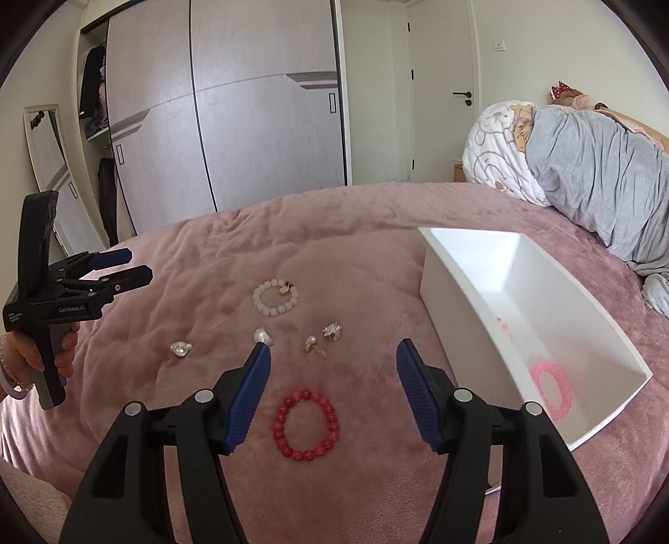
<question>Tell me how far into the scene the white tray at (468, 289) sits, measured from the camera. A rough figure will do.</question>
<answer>Looks like 20 centimeters.</answer>
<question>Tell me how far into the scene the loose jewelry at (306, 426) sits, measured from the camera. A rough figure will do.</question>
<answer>Looks like 21 centimeters.</answer>
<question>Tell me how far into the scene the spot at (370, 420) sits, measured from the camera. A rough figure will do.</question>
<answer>Looks like 21 centimeters.</answer>
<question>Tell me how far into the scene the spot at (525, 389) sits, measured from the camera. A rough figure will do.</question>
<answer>Looks like 11 centimeters.</answer>
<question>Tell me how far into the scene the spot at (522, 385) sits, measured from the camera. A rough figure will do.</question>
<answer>Looks like 12 centimeters.</answer>
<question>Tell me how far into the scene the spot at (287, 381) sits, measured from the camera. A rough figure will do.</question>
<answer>Looks like 24 centimeters.</answer>
